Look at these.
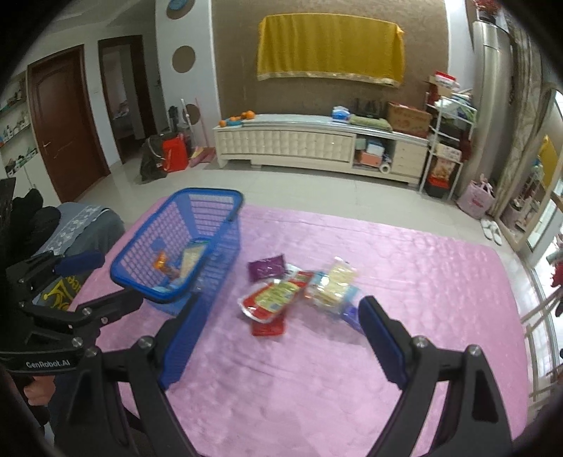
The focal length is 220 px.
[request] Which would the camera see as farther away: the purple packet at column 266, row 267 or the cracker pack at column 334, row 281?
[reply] The purple packet
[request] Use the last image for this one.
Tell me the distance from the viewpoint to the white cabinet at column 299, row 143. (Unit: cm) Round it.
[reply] 147 centimetres
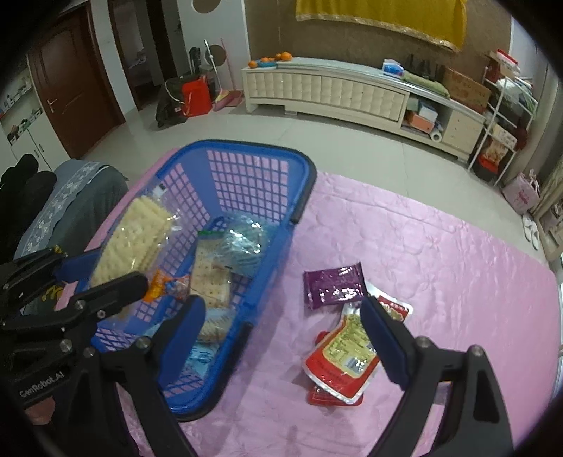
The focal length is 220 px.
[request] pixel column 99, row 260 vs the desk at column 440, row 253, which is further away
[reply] The desk at column 440, row 253
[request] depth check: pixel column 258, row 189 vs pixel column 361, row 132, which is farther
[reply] Pixel column 361, row 132
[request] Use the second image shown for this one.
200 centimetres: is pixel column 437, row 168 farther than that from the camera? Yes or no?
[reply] No
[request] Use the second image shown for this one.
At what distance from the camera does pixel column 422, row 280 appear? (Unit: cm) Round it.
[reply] 25 centimetres
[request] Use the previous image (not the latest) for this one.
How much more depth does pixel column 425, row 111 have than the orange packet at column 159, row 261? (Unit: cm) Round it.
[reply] 77 centimetres
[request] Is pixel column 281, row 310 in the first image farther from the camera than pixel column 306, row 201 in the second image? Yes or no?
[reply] Yes
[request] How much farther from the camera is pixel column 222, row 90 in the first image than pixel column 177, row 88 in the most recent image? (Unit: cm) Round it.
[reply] 35 centimetres
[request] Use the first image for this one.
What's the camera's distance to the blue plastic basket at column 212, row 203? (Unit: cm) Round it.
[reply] 43 centimetres
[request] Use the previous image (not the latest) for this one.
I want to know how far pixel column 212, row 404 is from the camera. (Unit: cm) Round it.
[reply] 23 centimetres
